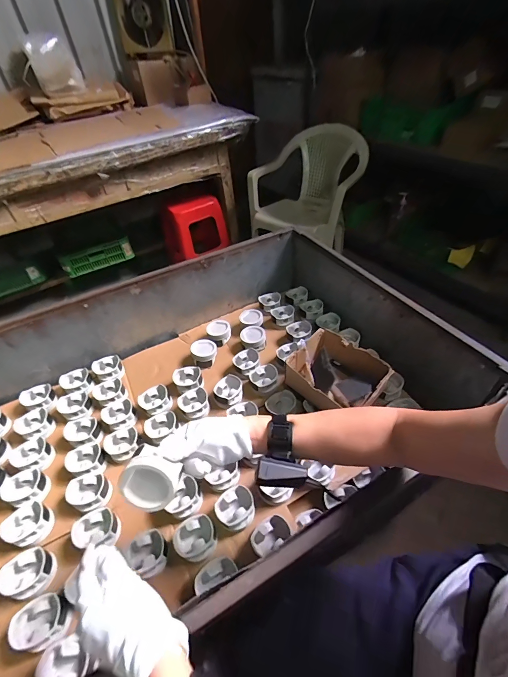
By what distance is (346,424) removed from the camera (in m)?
0.45

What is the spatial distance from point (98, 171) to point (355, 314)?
4.017 ft

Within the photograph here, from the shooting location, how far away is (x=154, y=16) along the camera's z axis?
1.60 metres

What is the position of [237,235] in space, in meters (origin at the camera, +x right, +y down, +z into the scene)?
(-0.104, -0.630, 1.943)

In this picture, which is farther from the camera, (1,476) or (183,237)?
(183,237)

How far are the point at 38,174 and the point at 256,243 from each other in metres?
0.95

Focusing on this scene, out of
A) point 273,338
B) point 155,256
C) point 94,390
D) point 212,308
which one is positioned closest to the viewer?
point 94,390

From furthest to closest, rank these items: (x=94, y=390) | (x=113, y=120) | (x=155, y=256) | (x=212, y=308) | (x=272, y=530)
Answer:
(x=155, y=256) > (x=113, y=120) > (x=212, y=308) > (x=94, y=390) > (x=272, y=530)

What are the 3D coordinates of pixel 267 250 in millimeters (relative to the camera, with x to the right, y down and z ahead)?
(45, -285, 1030)

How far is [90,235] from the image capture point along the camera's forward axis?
207.5cm

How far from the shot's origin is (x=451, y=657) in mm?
332

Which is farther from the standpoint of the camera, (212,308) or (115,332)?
(212,308)

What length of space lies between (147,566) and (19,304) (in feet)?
6.12

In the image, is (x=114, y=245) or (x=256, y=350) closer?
(x=256, y=350)

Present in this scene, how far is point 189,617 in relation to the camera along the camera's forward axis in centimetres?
36.9

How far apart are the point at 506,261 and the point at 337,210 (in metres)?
0.77

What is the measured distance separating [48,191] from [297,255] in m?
1.09

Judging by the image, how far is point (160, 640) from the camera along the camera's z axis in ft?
1.03

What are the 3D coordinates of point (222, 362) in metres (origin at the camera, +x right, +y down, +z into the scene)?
(-0.093, 0.070, 0.950)

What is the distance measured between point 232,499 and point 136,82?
2171 millimetres

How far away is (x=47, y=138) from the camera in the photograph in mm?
1463

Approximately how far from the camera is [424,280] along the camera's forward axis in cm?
174.5

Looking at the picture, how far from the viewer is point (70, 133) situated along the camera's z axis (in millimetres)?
1485
